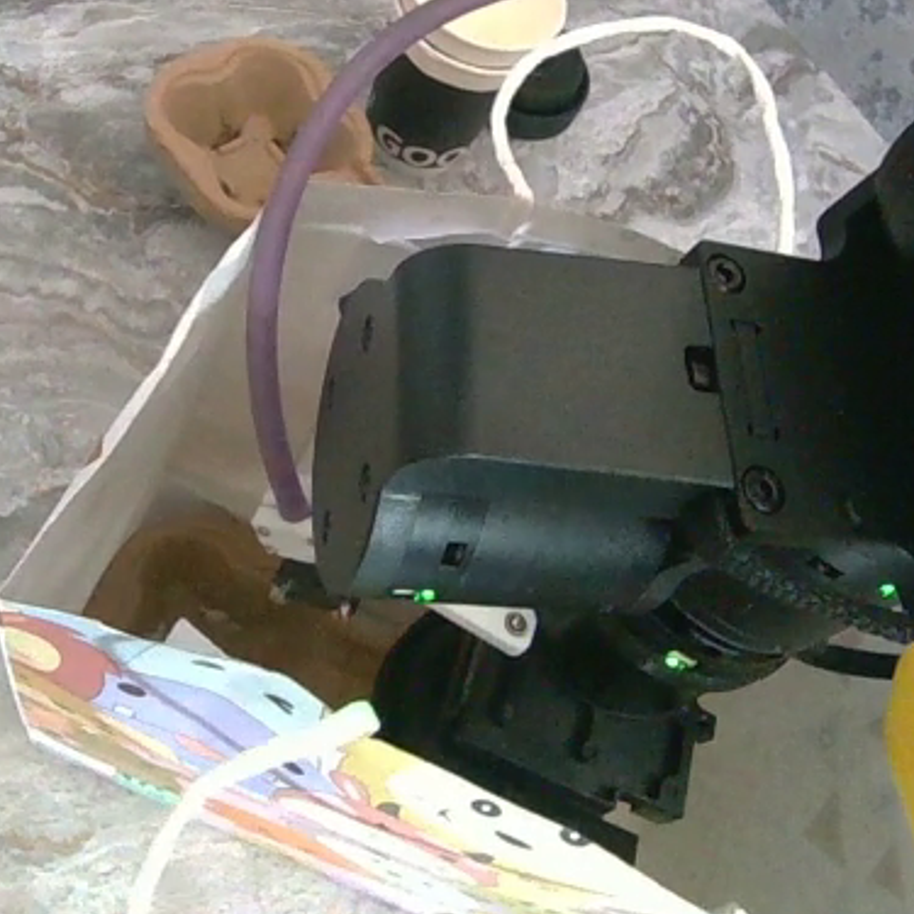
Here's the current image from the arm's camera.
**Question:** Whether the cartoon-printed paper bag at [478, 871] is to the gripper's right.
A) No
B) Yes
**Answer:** B

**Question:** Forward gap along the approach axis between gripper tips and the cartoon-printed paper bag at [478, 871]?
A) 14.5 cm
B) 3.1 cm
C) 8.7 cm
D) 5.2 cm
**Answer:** C

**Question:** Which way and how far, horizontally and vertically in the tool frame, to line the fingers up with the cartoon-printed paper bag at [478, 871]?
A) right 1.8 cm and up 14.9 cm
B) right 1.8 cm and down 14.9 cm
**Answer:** B

